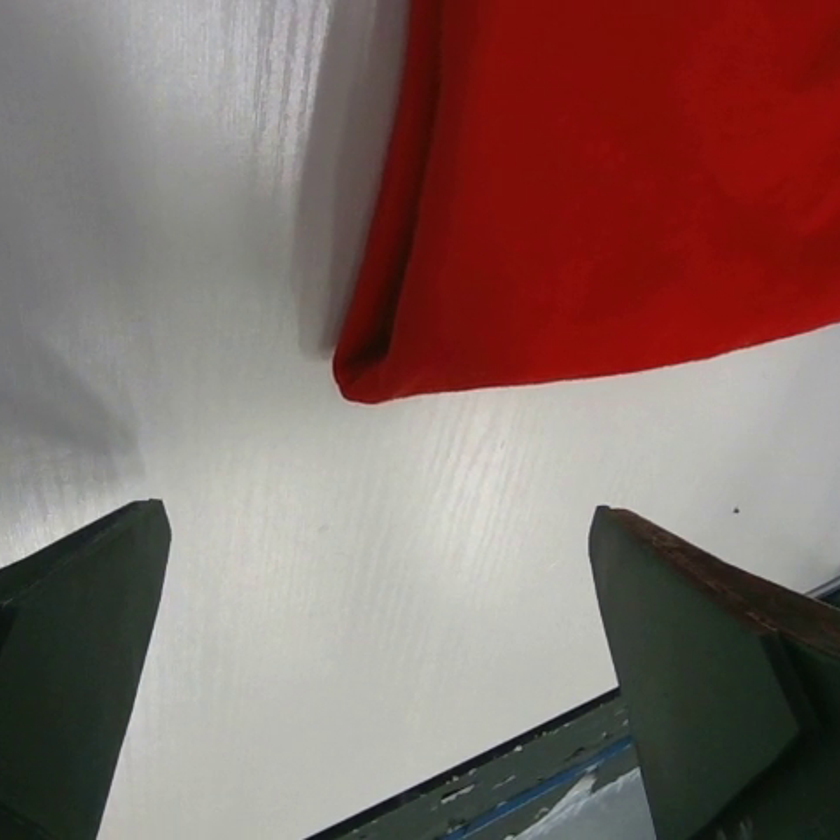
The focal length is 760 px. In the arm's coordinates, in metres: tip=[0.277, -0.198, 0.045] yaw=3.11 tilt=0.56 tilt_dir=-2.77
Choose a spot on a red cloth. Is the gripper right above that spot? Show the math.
Red cloth: at (692, 175)
Going straight down, the gripper lands at: (303, 425)
Gap right in the picture ~ 0.090 m
Gap up in the picture ~ 0.047 m
Picture right, in the arm's axes = (cos(yaw), sin(yaw)) = (cos(3.11), sin(3.11)) = (-1.000, 0.032)
Picture up, in the arm's axes = (-sin(yaw), cos(yaw)) = (-0.032, -1.000)
Move = gap right * picture right + gap up * picture up = 0.090 * (-1.000, 0.032) + 0.047 * (-0.032, -1.000) = (-0.092, -0.044) m
Goal = tip + move = (0.277, -0.198) + (-0.092, -0.044) = (0.185, -0.242) m
Distance to move = sqrt((-0.092)**2 + (-0.044)**2) = 0.102 m
Lined up (within 0.02 m)? 0.102 >= 0.02, so no
